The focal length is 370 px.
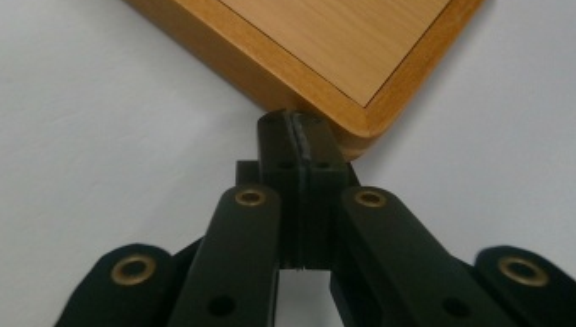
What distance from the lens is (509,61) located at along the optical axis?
0.492ft

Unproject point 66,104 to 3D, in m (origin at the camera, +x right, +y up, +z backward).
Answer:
(-0.068, 0.018, -0.107)

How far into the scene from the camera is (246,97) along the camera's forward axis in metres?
0.121

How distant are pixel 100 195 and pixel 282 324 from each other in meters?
0.061

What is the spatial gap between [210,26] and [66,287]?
82mm

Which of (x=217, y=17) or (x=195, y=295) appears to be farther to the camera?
(x=217, y=17)

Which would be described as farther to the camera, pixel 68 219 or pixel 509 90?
pixel 509 90

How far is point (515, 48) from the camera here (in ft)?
0.504

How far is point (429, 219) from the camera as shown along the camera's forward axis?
0.387 feet

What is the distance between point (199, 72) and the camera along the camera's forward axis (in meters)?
0.121

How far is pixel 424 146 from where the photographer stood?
5.03 inches

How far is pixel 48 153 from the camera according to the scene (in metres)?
0.101

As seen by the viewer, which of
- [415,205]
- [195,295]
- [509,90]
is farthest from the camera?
[509,90]

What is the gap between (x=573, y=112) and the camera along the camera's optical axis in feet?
0.483

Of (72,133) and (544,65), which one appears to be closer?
(72,133)

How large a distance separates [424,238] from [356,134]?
3.4 centimetres

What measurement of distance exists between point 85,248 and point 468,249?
4.38 inches

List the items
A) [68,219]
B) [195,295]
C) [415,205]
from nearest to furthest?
[195,295]
[68,219]
[415,205]

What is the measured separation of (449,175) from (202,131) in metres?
0.082

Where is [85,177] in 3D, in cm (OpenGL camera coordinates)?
(-5.8, -0.4, -10.1)

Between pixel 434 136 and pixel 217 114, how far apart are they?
2.94 inches

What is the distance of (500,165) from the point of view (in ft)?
0.431

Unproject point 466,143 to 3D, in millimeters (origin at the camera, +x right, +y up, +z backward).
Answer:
(62, 7, -132)
